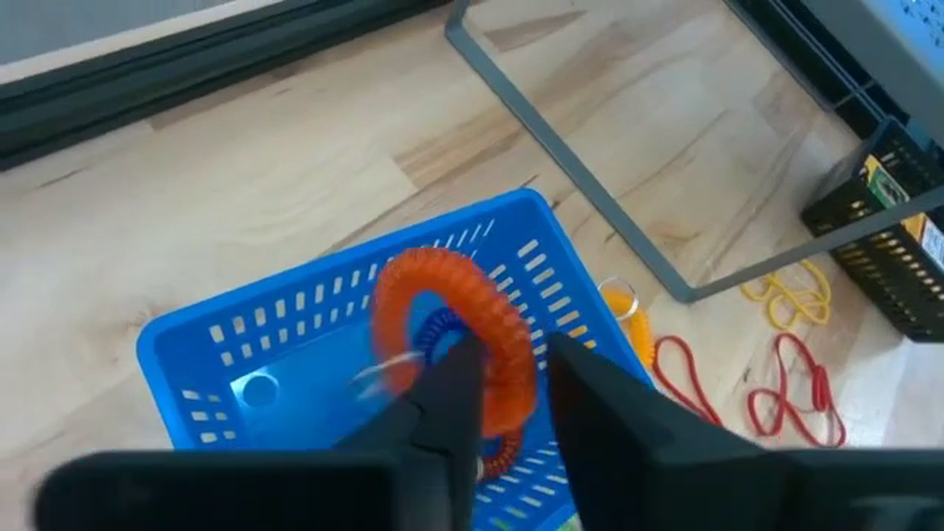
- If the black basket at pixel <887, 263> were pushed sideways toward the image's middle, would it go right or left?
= left
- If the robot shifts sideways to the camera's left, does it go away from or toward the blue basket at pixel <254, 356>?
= toward
